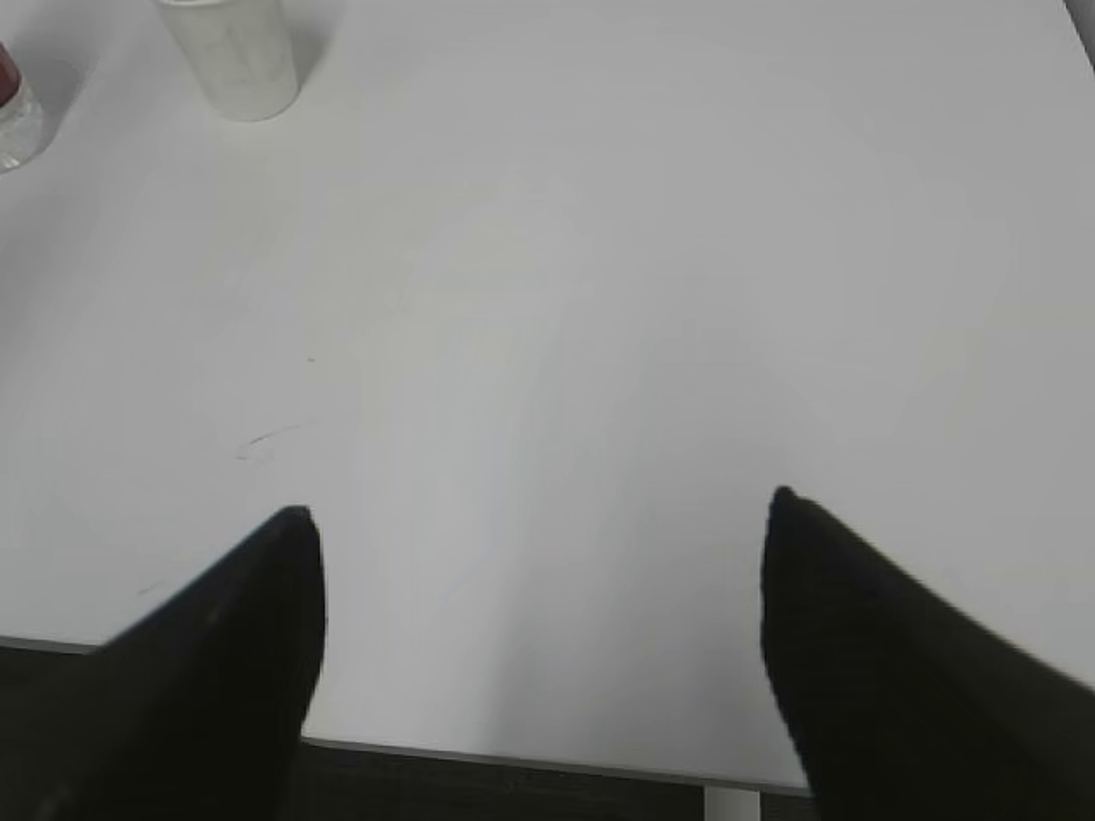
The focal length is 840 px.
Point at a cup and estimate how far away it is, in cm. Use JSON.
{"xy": [233, 41], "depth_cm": 44.1}
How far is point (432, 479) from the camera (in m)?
0.371
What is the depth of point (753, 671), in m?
0.325
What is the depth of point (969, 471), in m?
0.373
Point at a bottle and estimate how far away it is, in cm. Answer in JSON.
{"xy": [21, 112], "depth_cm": 47.6}
